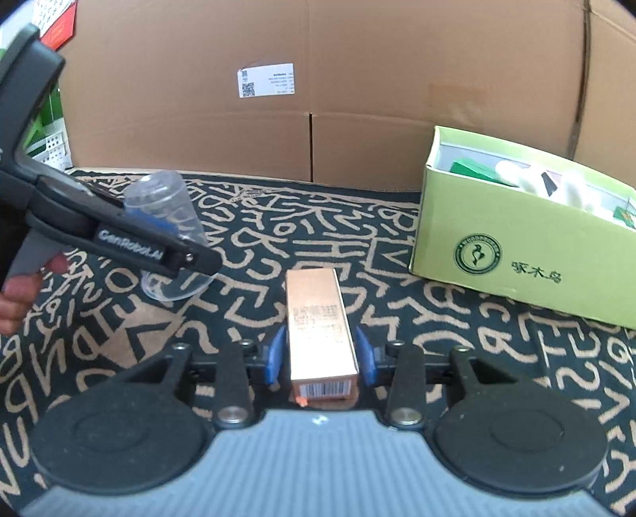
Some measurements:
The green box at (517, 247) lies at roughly 17 centimeters from the camera.
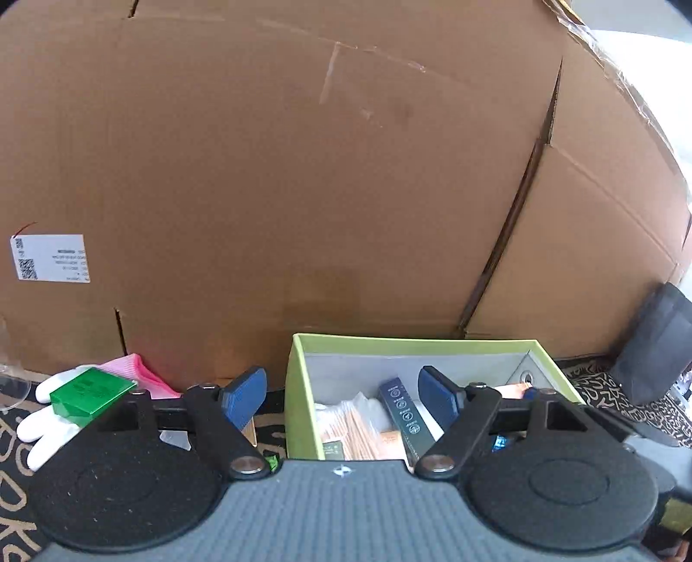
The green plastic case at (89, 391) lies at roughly 19 centimeters from the camera.
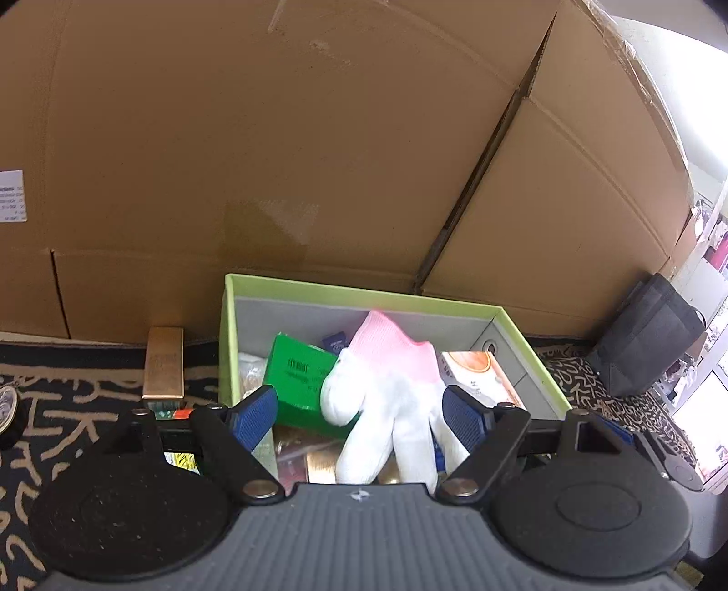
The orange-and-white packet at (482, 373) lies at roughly 29 centimeters from the camera.
